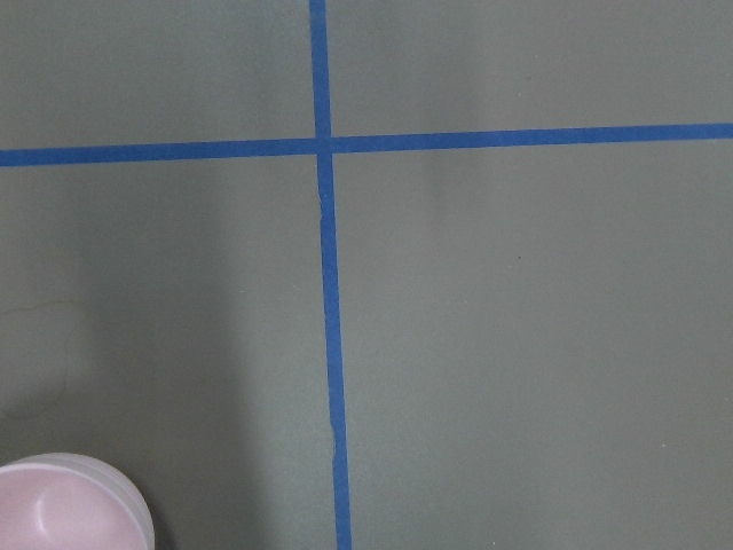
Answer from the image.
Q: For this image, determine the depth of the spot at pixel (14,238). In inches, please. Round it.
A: Approximately 13 inches.
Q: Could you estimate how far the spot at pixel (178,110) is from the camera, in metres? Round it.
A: Approximately 0.33 metres.
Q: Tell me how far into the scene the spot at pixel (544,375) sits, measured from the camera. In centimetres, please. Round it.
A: Approximately 36 centimetres.
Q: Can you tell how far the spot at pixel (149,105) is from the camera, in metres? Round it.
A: Approximately 0.33 metres.
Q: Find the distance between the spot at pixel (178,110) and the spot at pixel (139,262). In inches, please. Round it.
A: Approximately 4 inches.
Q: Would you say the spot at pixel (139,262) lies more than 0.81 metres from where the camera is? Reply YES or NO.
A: NO.
